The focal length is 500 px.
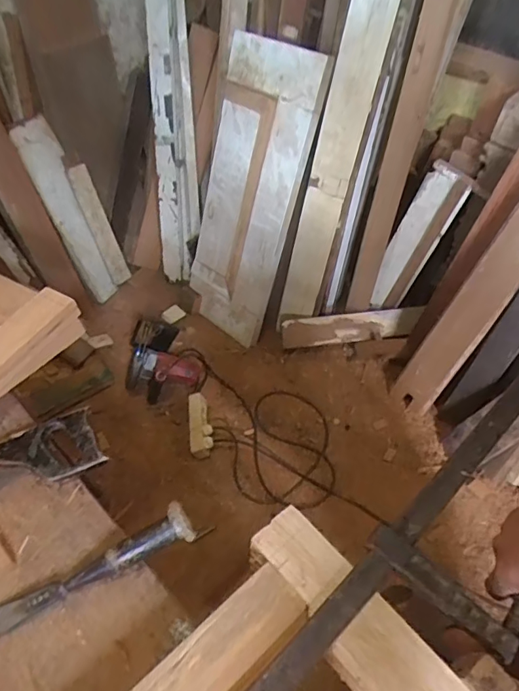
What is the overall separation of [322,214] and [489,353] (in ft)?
2.016

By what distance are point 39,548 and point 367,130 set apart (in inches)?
44.53

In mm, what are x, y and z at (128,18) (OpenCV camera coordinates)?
(-429, -1069, 1637)

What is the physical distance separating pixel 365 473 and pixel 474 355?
45.9cm

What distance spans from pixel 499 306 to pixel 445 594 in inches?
41.63

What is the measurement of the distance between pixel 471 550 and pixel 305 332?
79.3 centimetres

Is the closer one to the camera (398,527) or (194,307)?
(398,527)

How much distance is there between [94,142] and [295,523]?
1.524m

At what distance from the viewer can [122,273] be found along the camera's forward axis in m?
1.833

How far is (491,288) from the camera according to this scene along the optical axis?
1.354m

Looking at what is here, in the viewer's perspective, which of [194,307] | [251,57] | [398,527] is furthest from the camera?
[194,307]

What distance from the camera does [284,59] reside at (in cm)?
121.8

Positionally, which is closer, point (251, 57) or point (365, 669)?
point (365, 669)

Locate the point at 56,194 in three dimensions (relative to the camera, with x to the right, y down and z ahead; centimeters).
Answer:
(-63.8, -47.6, 157.2)

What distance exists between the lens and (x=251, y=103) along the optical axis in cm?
135.5

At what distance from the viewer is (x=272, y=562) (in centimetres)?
53.4

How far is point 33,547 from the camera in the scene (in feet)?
2.005

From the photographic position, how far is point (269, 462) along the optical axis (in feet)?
4.758

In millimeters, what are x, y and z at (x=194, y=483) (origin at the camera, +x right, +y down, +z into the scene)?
(-183, 387, 1407)

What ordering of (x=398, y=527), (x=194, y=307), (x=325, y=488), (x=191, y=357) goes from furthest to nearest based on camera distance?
1. (x=194, y=307)
2. (x=191, y=357)
3. (x=325, y=488)
4. (x=398, y=527)

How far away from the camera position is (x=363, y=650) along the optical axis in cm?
48.4

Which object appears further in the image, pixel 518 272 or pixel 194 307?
pixel 194 307

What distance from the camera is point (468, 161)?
55.05 inches
